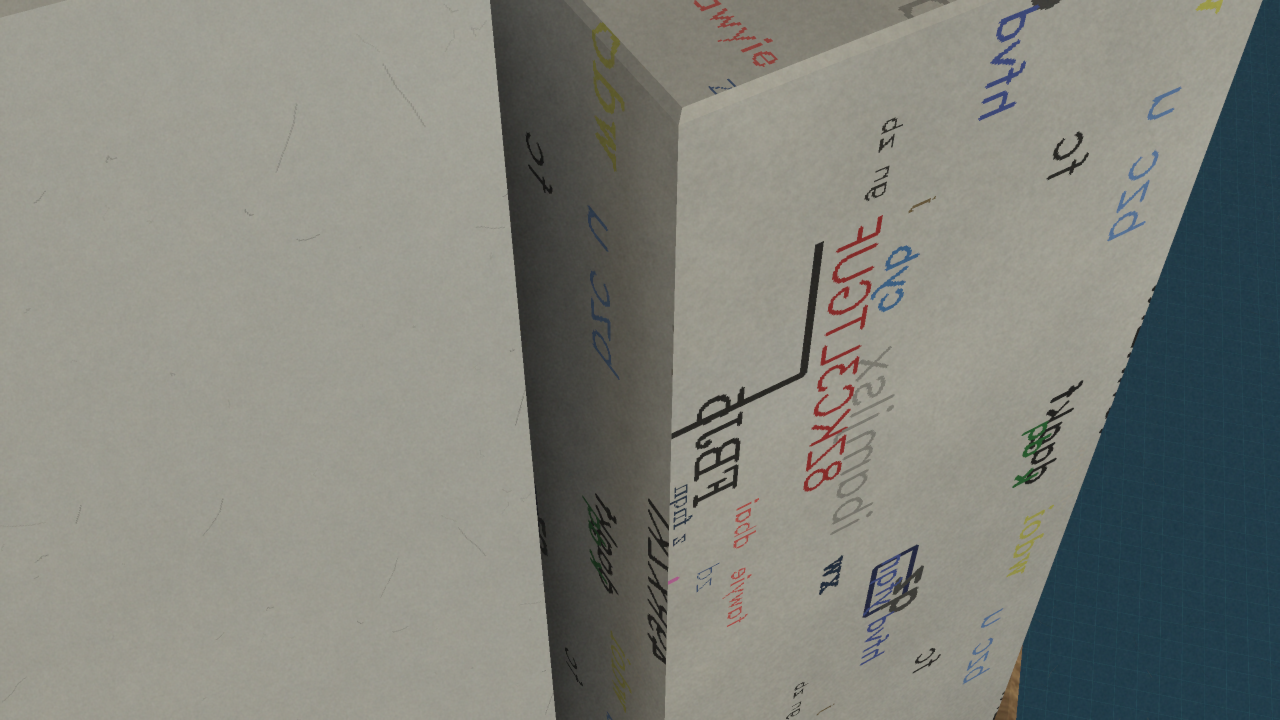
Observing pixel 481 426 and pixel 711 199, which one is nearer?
pixel 711 199

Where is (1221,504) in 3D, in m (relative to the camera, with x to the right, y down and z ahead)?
(0.423, 0.105, 1.114)

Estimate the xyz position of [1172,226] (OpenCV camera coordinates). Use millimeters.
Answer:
(59, -15, 170)

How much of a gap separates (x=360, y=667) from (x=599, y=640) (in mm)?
44

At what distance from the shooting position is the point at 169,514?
134 mm

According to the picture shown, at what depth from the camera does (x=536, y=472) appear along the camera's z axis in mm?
196

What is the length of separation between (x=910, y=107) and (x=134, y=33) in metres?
0.06

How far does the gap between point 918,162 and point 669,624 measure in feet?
0.21

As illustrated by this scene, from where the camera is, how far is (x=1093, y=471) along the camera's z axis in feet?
3.72

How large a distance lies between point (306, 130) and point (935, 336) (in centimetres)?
7.4

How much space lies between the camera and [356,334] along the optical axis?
0.13 metres

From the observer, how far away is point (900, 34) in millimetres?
122

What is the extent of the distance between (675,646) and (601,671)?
0.03 meters

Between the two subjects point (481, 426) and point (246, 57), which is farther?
point (481, 426)

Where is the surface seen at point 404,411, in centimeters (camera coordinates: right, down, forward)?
(-2.1, 0.5, 13.8)

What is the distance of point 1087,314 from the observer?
174 millimetres

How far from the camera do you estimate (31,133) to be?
0.332ft

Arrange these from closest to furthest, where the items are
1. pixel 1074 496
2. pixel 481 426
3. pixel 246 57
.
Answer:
pixel 246 57 < pixel 481 426 < pixel 1074 496

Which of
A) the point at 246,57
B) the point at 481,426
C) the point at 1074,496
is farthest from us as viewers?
the point at 1074,496

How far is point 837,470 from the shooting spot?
0.549ft

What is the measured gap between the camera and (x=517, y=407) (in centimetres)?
14.5

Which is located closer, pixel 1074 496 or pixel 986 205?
pixel 986 205

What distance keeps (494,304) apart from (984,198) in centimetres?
4.8
